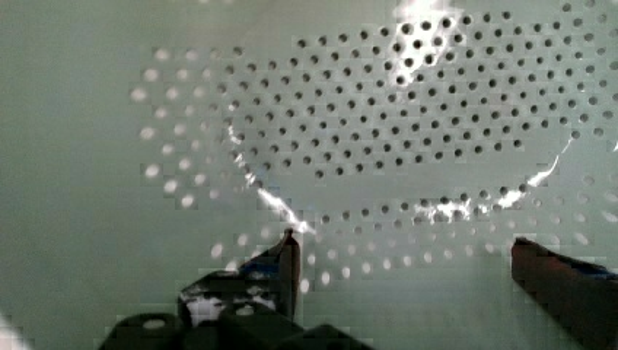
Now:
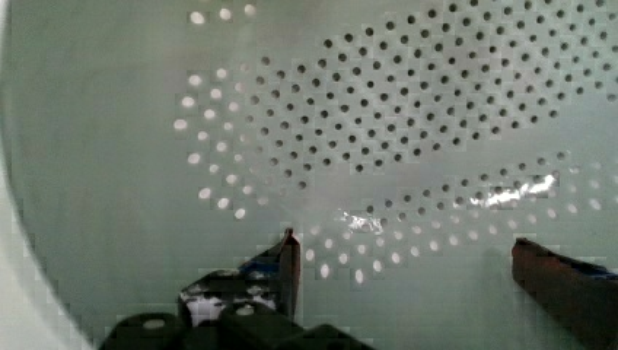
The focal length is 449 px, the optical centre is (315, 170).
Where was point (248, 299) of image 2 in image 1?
on the gripper
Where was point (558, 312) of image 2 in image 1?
on the gripper
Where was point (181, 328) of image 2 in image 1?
on the gripper
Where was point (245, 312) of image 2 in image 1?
on the gripper
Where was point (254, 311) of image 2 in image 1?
on the gripper
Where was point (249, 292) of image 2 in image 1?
on the gripper
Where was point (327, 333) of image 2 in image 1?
on the gripper
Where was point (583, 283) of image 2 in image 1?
on the gripper
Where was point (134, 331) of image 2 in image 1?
on the gripper
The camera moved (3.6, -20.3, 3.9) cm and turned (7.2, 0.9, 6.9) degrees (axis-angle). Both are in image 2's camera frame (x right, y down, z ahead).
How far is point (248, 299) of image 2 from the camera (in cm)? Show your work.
In image 1: it moves with the camera, so can't triangulate
Estimated depth ≈ 10.8 cm
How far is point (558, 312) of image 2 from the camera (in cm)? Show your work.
In image 1: it moves with the camera, so can't triangulate
Estimated depth ≈ 14.1 cm
